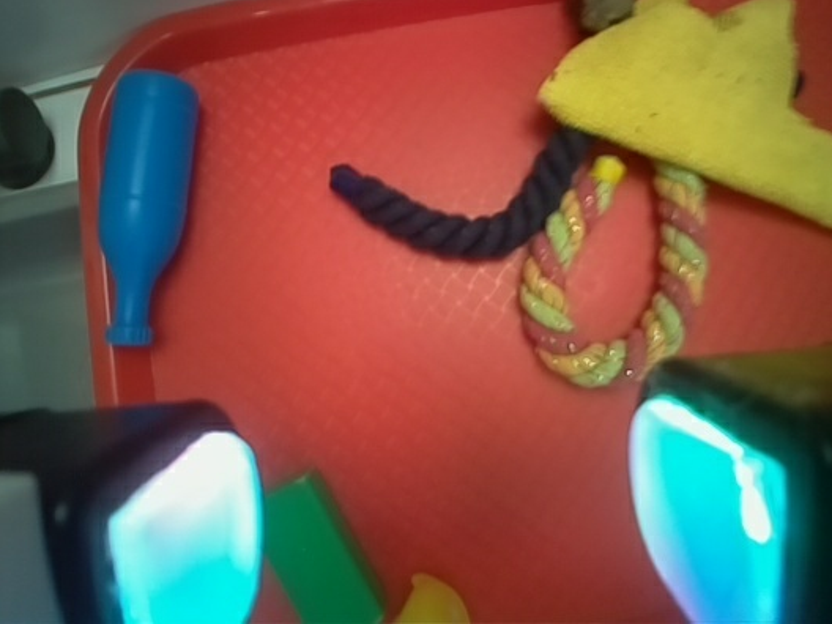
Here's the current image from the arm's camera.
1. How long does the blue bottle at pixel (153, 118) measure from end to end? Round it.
4 in
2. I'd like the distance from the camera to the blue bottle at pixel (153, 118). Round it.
8 in
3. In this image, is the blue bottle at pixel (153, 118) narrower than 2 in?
Yes
